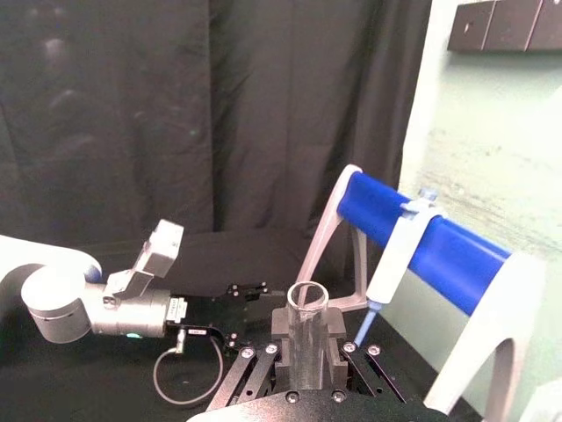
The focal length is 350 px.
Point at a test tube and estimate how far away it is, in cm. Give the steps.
Pixel: (301, 330)
Endpoints: (289, 335), (327, 335)
Apparent size = 327 − 289 = 38 px
Actual size ≈ 1.6 cm
Depth = focal length × actual size / apparent size = 350 × 1.6 / 38 = 14.7 cm
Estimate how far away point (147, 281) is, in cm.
35.3
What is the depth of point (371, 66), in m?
0.80
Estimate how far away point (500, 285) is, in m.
0.29
